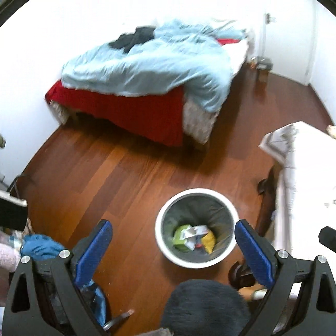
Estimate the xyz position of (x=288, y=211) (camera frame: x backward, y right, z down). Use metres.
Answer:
(-0.283, 0.284, 0.100)

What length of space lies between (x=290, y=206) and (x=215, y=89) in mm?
474

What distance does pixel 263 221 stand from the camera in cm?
57.4

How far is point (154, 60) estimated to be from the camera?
566 mm

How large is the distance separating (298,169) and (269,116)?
3.393 ft

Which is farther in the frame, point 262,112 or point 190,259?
point 262,112

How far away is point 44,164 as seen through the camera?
1.13 m

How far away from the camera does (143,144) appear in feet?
3.45

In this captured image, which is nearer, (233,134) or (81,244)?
(81,244)

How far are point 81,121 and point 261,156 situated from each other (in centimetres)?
161.0

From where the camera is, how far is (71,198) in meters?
0.88

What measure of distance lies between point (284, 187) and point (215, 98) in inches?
15.89

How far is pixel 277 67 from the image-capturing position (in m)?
1.65

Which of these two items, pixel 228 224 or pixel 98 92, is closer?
pixel 228 224

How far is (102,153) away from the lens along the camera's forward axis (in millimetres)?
1067

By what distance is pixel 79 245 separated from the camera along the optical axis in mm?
74

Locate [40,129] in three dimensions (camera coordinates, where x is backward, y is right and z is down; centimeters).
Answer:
(-116.7, -126.7, -40.7)
